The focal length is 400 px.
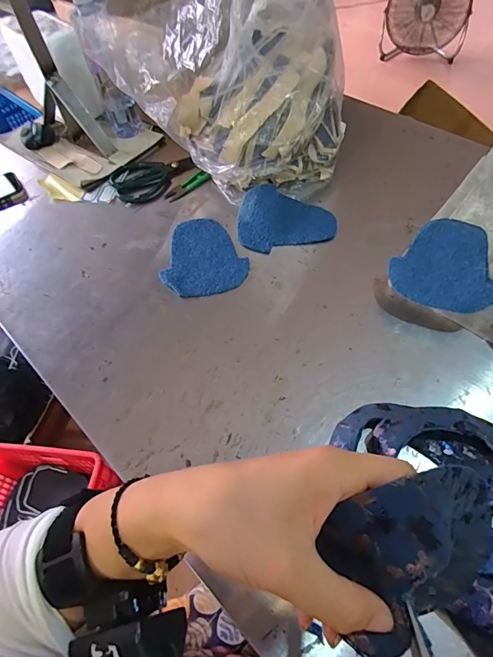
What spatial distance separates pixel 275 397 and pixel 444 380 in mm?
201

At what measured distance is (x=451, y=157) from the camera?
2.369ft

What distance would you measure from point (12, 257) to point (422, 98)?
1900 mm

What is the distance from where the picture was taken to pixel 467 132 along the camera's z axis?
187.1 cm

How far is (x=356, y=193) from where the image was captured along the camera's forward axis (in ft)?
2.272

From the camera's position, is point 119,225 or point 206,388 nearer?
point 206,388

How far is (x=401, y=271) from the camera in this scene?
52.1 centimetres

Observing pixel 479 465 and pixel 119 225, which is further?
pixel 119 225

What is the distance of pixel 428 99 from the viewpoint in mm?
1818

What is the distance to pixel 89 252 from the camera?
0.652 m

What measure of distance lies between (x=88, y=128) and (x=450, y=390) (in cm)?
78.8

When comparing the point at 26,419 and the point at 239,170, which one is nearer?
the point at 239,170

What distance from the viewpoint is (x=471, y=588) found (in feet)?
1.113

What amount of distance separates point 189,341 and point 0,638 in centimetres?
35.2

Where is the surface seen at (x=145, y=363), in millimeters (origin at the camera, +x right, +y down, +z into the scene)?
(-131, 45, 519)

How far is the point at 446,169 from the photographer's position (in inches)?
27.71

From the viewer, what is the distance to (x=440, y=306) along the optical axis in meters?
0.494

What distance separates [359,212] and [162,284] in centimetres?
34.3

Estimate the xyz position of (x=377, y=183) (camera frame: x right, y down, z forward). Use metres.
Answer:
(0.230, -0.255, 0.703)

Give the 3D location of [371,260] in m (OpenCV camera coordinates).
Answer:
(0.184, -0.100, 0.592)

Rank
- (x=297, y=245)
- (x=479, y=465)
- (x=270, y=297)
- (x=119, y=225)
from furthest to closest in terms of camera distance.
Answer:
1. (x=119, y=225)
2. (x=297, y=245)
3. (x=270, y=297)
4. (x=479, y=465)

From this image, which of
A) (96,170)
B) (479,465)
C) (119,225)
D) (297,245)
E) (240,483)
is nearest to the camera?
(240,483)

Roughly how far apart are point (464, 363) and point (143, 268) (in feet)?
1.514
